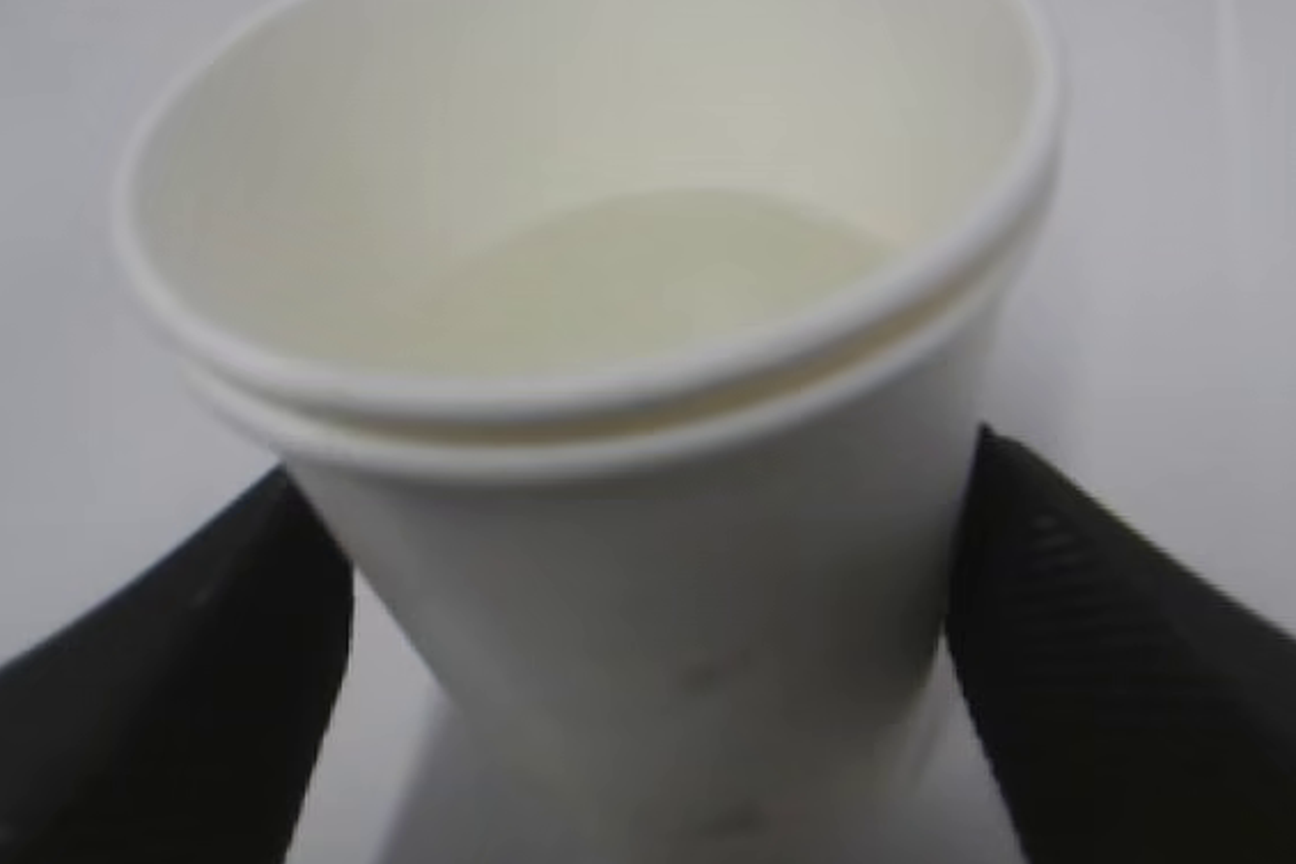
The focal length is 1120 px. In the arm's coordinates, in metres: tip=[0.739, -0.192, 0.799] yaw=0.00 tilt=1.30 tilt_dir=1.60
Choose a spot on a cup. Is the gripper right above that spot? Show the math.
Cup: pixel (712, 90)
Going straight down, the gripper lands at: (680, 682)
Error right in the picture ≈ 0.012 m
Error up in the picture ≈ 0.034 m
Picture right, in the arm's axes = (cos(yaw), sin(yaw)) = (cos(0.00), sin(0.00)) = (1.000, 0.000)
Picture up, in the arm's axes = (-sin(yaw), cos(yaw)) = (0.000, 1.000)
Move = error right × picture right + error up × picture up = 0.012 × (1.000, 0.000) + 0.034 × (0.000, 1.000) = (0.012, 0.034) m
Goal = tip + move = (0.739, -0.192) + (0.012, 0.034) = (0.751, -0.158) m
Length of the move = √(0.012² + 0.034²) = 0.036 m
Lined up (within 0.02 m)? 0.036 ≥ 0.02, so no
